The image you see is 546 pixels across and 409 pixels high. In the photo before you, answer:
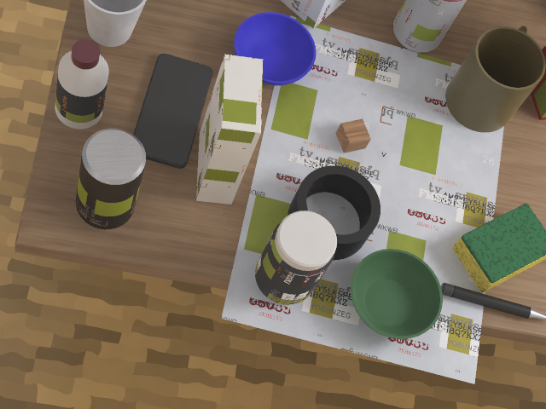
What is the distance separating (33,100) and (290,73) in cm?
96.0

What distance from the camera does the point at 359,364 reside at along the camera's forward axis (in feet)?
7.069

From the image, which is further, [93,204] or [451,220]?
[451,220]

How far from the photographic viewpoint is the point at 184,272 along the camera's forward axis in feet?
4.227

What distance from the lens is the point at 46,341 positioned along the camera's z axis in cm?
204.9

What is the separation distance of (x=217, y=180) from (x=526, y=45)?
426 mm

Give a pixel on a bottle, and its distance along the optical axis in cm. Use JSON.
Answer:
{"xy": [81, 85], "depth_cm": 125.6}

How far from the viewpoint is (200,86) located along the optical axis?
4.543 feet

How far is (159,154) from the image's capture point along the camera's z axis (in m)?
1.334

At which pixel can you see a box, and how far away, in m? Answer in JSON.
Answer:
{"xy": [229, 129], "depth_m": 1.177}

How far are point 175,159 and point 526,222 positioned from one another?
0.419 metres

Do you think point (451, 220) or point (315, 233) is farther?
point (451, 220)

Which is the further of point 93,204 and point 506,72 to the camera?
point 506,72

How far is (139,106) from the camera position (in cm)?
136.6

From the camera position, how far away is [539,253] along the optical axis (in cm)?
135.0

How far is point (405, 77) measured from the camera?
4.798ft

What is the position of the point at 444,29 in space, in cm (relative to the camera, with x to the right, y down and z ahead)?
(21.4, -21.8, 144.0)

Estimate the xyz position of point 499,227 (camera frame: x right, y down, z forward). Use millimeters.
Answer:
(265, 26, 1354)

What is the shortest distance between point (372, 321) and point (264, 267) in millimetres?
144
